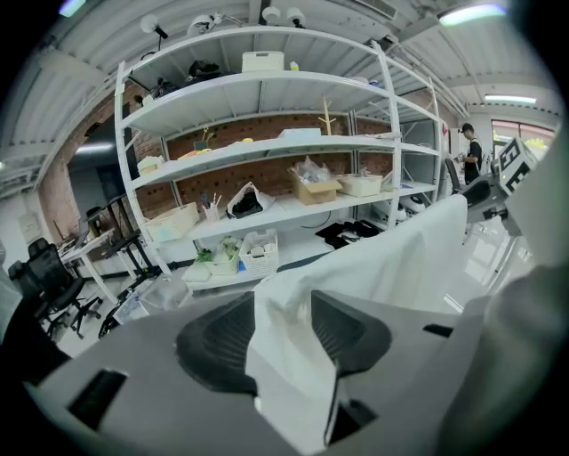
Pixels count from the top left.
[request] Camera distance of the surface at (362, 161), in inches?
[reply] 57.2 inches.
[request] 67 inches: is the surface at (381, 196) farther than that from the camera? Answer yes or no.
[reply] No.
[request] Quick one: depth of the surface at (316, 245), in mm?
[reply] 1181 millimetres.
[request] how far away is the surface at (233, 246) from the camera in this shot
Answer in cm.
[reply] 98.6 centimetres.
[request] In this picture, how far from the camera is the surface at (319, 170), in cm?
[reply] 90.7 centimetres.
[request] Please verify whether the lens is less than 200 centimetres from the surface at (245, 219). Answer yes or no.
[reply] Yes.
